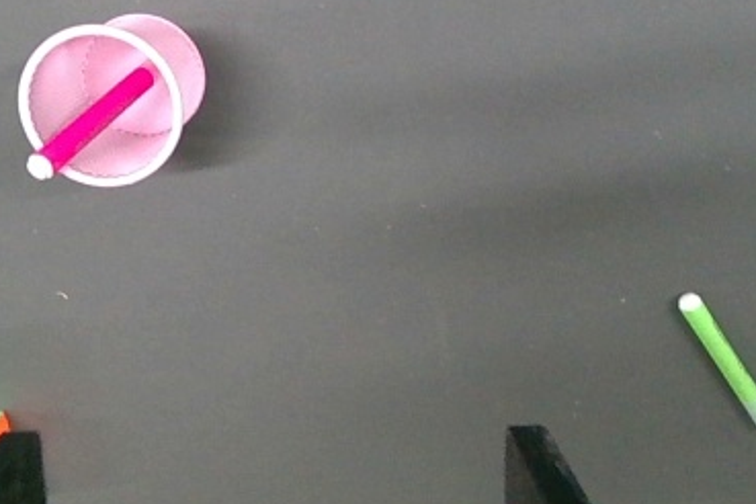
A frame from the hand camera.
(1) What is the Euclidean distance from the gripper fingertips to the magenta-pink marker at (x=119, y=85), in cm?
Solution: roughly 34.7 cm
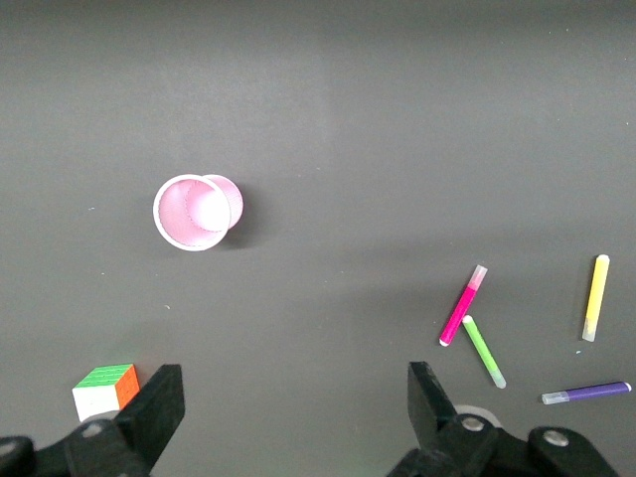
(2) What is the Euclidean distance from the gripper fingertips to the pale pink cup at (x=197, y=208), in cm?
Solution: roughly 42.5 cm
